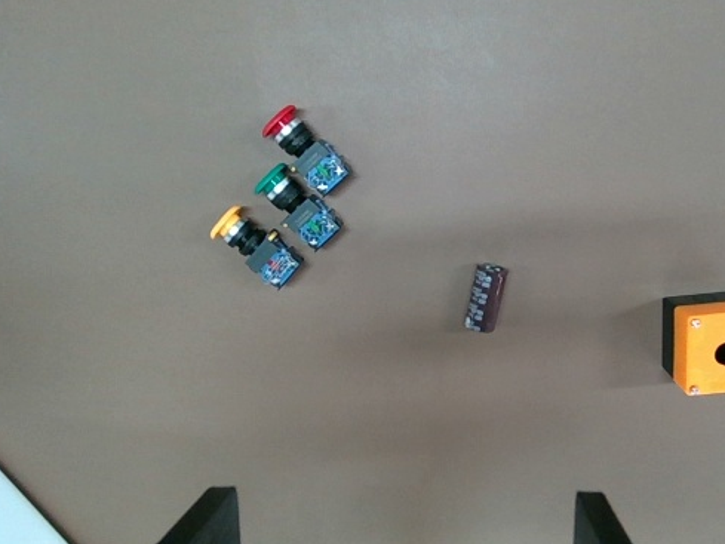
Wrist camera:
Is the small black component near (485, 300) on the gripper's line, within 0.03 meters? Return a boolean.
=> False
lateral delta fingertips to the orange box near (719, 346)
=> 0.262 meters right.
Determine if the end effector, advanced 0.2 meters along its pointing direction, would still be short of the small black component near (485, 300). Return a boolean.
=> True
